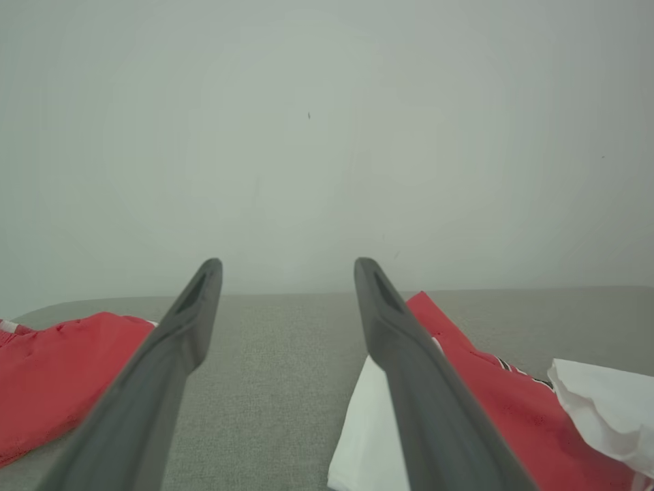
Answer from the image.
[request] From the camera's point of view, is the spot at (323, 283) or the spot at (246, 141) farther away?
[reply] the spot at (323, 283)
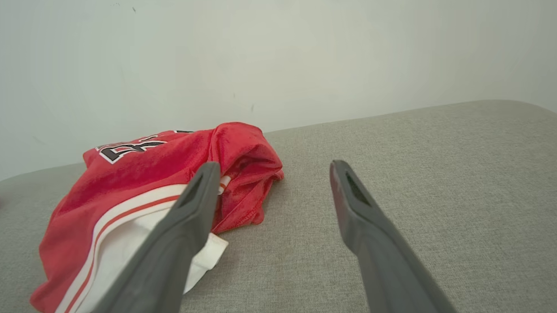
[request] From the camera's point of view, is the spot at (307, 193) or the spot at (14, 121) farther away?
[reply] the spot at (14, 121)
